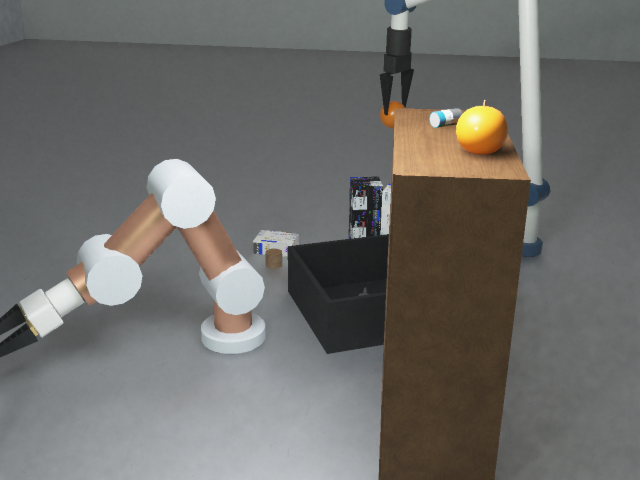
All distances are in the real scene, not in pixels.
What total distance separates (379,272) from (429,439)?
75.8 centimetres

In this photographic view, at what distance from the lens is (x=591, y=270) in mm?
2001

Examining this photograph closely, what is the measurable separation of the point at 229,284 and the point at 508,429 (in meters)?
0.599

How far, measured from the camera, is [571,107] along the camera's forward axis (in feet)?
11.988

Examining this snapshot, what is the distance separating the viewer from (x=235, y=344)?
1.599 m

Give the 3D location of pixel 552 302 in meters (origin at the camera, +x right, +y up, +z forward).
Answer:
(0.552, -0.148, 1.836)

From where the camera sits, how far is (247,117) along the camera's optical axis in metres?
3.430

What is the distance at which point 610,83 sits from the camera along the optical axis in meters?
4.169

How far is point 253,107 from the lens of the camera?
3.602 meters

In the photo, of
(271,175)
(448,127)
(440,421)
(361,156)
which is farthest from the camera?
(361,156)

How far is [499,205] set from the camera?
1042 mm

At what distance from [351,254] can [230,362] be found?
44.9 centimetres

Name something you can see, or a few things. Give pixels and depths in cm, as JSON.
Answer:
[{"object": "battery", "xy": [445, 117], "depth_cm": 125.7}, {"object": "cylinder", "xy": [273, 258], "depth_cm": 198.4}]

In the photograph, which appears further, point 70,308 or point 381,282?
point 381,282

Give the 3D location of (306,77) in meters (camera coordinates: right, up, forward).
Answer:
(-0.074, 0.892, 4.250)

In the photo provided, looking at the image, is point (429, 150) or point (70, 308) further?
point (70, 308)

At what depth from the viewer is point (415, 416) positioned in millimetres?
1188

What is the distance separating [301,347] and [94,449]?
0.486 m
